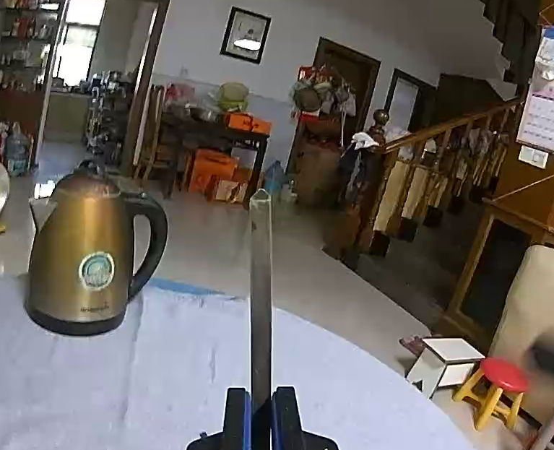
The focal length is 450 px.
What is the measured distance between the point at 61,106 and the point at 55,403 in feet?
15.367

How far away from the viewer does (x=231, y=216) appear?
395.5 cm

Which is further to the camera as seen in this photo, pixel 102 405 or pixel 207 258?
pixel 207 258

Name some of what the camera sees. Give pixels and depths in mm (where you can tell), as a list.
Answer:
- bronze kettle (95, 253): 556 mm
- long thin metal utensil (261, 297)

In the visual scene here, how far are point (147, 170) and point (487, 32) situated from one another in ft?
14.564

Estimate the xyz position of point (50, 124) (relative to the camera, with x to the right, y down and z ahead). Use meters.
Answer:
(-2.453, -1.176, 4.346)

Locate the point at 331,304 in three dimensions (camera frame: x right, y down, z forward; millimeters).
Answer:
(324, 468, 2596)

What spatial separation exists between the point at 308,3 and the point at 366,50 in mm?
998

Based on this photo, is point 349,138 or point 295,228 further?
point 349,138

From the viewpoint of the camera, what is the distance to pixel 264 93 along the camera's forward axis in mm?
4979

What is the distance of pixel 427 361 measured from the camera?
5.950 feet

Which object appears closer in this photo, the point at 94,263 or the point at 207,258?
the point at 94,263

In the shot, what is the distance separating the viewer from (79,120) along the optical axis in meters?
4.480

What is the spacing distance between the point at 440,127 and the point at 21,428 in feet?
11.898

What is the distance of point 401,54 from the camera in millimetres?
5552

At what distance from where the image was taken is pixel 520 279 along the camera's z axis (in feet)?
5.914

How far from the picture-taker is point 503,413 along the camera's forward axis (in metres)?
1.682

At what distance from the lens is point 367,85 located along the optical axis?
18.133 ft
